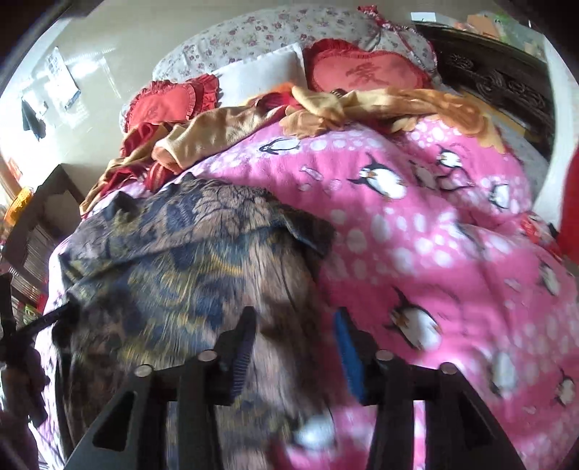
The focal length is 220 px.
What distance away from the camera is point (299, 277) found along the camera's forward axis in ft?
0.440

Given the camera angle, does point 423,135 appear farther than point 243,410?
Yes

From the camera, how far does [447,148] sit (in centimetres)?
25.8

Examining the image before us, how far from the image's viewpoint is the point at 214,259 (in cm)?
15.6

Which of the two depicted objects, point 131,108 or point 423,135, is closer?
point 423,135

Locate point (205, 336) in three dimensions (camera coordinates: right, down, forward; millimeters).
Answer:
(-60, 57, 142)

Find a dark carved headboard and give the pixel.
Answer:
[499, 83]

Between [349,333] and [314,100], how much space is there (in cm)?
31.3

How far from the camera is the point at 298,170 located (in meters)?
0.209

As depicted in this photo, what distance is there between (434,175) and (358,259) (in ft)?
0.661

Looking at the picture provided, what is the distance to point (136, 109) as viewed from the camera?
0.550m

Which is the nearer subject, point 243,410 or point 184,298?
point 243,410

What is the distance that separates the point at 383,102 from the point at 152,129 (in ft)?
1.299

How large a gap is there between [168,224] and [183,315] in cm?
9.4

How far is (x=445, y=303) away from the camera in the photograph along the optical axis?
136mm

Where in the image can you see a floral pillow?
(253, 32)

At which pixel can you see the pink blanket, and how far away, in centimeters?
(434, 235), 16.3 centimeters

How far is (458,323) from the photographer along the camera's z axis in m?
0.126

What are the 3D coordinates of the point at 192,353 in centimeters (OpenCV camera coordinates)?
(-7.2, 7.1, 14.1)

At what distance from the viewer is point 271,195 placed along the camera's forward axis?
164mm
